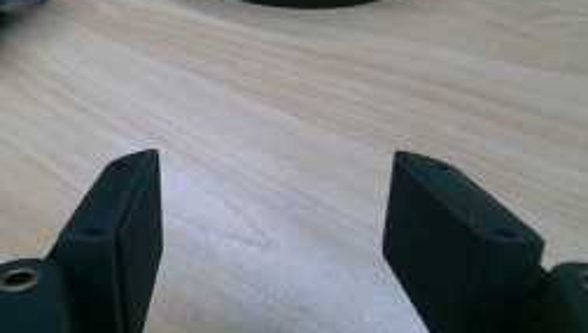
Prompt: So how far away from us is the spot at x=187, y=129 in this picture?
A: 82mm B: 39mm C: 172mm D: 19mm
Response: C

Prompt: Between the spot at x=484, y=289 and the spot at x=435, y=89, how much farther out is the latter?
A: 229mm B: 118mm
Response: B

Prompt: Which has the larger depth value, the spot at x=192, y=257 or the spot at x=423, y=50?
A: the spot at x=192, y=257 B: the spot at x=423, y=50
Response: B

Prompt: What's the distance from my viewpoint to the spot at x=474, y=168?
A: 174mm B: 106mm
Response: A

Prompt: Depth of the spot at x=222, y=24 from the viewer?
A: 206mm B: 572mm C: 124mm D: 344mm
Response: A

